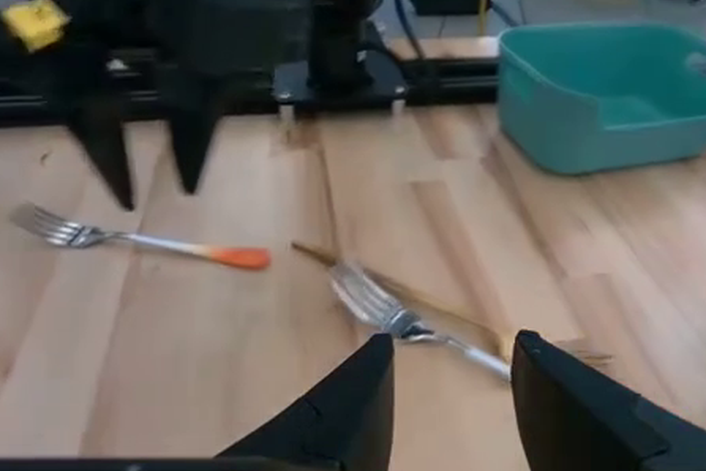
Question: How far should the hand move laterally to line up with the fork at (68, 234) in cm?
Answer: Left by 24.5 cm

Question: How far in the gripper's pointing direction does the fork at (68, 234) lie beyond the fingertips in cm?
Answer: 23.6 cm

